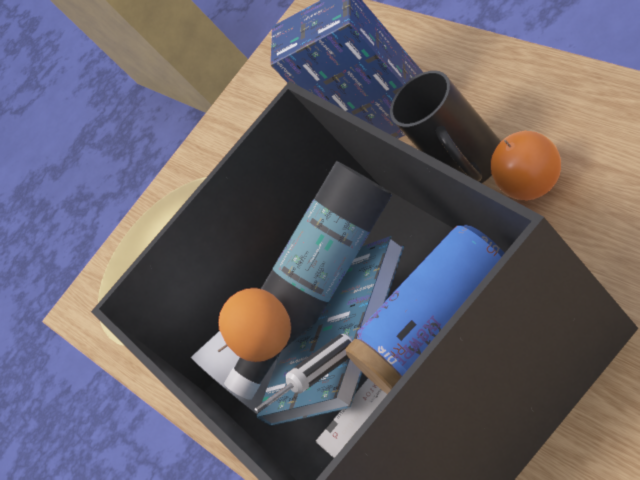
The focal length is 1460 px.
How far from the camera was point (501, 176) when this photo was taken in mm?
1370

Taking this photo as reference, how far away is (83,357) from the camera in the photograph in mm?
2904

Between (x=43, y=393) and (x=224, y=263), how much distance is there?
5.033 feet

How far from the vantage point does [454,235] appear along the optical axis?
49.12 inches

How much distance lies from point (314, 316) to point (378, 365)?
0.461 ft

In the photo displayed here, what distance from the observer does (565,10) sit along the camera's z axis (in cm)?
263.7

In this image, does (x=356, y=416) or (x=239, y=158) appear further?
(x=239, y=158)

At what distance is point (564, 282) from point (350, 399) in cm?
22.2

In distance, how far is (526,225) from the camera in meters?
1.170

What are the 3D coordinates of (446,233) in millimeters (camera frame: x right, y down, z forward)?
(125, -6, 1441)

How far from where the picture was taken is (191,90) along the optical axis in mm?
3032

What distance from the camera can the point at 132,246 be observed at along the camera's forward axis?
5.661ft

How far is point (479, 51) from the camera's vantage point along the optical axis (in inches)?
62.14

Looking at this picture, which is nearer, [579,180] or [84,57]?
[579,180]

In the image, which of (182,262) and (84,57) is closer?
(182,262)

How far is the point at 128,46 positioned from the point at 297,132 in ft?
5.488

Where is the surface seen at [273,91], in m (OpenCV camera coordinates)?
(-0.056, -0.180, 1.768)

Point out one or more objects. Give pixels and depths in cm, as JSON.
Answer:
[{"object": "mug", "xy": [446, 126], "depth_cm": 140.3}, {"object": "jar", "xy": [422, 306], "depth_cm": 121.9}]
